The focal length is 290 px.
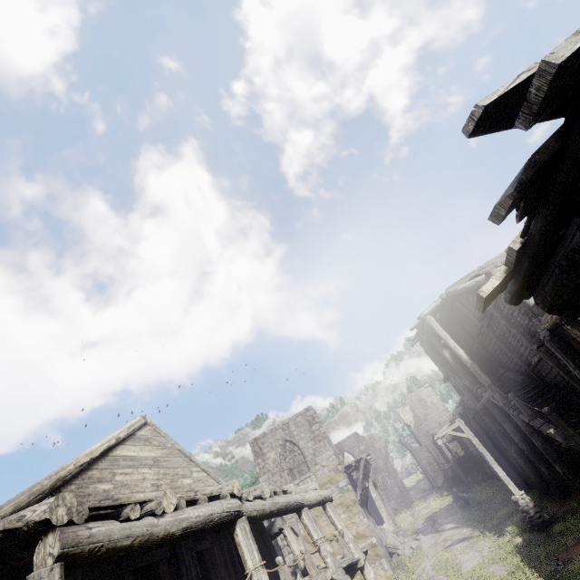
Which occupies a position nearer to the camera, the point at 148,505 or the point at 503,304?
the point at 148,505

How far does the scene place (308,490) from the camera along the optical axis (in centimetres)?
1281

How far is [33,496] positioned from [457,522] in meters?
24.7

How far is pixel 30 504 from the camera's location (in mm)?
6344

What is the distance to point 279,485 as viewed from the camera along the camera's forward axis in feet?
71.7

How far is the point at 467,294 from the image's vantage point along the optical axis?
55.3ft

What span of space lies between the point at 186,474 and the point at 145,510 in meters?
4.92

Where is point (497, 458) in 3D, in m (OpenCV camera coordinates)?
(14.84, 12.05, 20.78)

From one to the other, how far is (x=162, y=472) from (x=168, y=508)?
402 centimetres

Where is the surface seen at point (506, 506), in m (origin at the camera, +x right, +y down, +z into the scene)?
(13.43, 13.43, 18.02)

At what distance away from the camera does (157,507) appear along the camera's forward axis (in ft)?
19.3

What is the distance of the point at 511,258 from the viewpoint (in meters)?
4.10

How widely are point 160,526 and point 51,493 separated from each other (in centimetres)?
328

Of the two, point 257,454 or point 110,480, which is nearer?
point 110,480

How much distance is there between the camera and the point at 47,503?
4.63 m

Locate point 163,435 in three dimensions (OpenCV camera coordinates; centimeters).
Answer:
(-460, 529, 1055)

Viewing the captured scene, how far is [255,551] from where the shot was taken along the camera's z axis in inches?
276

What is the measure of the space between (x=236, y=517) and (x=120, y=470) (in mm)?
3820

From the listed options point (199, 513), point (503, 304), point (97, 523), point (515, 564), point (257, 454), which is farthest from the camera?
point (257, 454)

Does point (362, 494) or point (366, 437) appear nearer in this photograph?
point (362, 494)

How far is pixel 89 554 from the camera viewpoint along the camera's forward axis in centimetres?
456

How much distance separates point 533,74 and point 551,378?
16.6m

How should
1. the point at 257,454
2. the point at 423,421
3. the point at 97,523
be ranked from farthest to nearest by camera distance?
the point at 423,421, the point at 257,454, the point at 97,523
